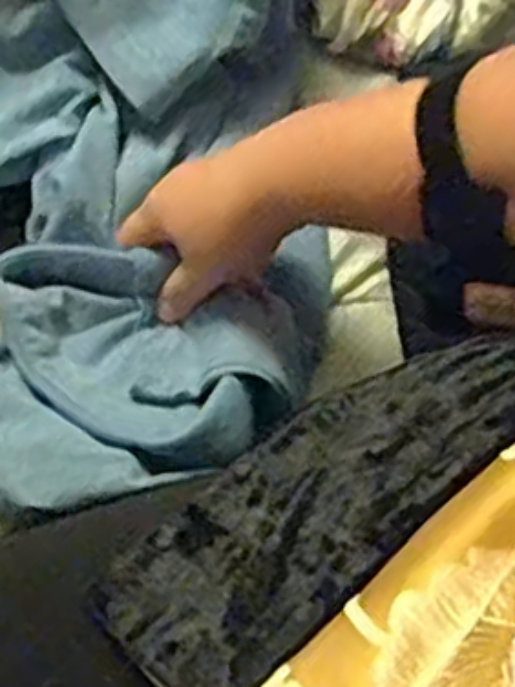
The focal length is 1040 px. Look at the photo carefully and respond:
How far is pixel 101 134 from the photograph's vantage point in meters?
0.587

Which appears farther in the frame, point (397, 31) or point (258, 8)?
point (397, 31)

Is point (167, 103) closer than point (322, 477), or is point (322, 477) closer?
point (322, 477)

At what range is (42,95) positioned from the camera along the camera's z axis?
599 mm

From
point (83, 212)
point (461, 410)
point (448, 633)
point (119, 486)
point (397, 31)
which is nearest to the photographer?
point (448, 633)

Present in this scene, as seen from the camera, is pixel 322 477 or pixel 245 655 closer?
pixel 245 655

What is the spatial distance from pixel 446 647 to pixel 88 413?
25.3 centimetres

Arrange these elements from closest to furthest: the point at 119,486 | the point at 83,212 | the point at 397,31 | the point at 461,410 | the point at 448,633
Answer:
the point at 448,633
the point at 461,410
the point at 119,486
the point at 83,212
the point at 397,31

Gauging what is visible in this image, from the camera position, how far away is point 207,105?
0.601 metres

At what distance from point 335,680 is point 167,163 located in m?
0.352

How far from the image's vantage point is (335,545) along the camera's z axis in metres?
0.376

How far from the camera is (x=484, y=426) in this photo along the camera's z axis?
1.269ft

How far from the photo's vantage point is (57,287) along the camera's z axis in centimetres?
56.3

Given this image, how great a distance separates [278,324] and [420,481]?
0.213 meters

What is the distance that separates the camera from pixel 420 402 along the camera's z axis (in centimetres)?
41.6

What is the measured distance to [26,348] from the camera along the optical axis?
1.777 feet

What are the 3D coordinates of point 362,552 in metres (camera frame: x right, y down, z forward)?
(0.035, 0.071, 0.362)

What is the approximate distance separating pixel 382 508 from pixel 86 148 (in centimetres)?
29.6

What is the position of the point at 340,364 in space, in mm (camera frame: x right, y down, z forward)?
(46, 11, 592)

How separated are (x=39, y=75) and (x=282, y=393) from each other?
0.242 m

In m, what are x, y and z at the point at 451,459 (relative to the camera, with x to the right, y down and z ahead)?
(0.069, 0.041, 0.381)

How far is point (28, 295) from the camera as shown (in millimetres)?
552

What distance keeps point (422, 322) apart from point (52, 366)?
0.209 meters
